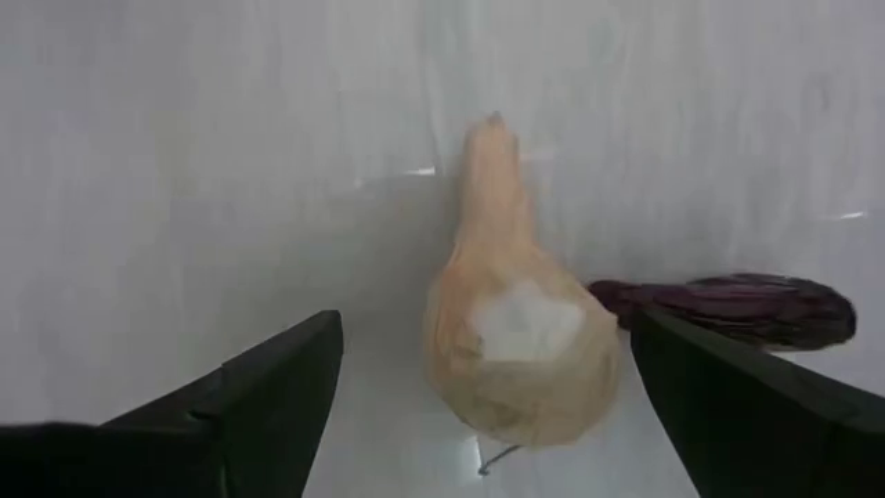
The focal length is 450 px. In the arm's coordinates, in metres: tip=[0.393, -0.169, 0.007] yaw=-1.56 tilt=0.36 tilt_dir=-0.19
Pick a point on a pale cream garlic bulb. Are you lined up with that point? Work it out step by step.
Pale cream garlic bulb: at (523, 352)
Going straight down, the gripper lands at: (487, 328)
Offset right in the picture: about 0.003 m
Offset up in the picture: about 0.000 m
Picture right, in the arm's axes = (cos(yaw), sin(yaw)) = (cos(-1.56), sin(-1.56)) = (0.011, -1.000)
Picture up, in the arm's axes = (-sin(yaw), cos(yaw)) = (1.000, 0.011)
Move = offset right * picture right + offset up * picture up = 0.003 * (0.011, -1.000) + 0.000 * (1.000, 0.011) = (0.000, -0.003) m
New position = tip + move = (0.393, -0.169) + (0.000, -0.003) = (0.393, -0.172) m
Length of the move = sqrt(0.000^2 + (-0.003)^2) = 0.003 m
Lined up (within 0.02 m)? 0.003 < 0.02, so yes
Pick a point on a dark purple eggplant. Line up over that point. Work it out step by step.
Dark purple eggplant: at (776, 311)
Going straight down, the gripper lands at: (487, 328)
Offset right in the picture: about 0.072 m
Offset up in the picture: about 0.004 m
Picture right, in the arm's axes = (cos(yaw), sin(yaw)) = (cos(-1.56), sin(-1.56)) = (0.011, -1.000)
Picture up, in the arm's axes = (-sin(yaw), cos(yaw)) = (1.000, 0.011)
Move = offset right * picture right + offset up * picture up = 0.072 * (0.011, -1.000) + 0.004 * (1.000, 0.011) = (0.005, -0.072) m
New position = tip + move = (0.393, -0.169) + (0.005, -0.072) = (0.398, -0.241) m
Length of the move = sqrt(0.005^2 + (-0.072)^2) = 0.072 m
Lined up before the move (within 0.02 m)? 0.072 >= 0.02, so no
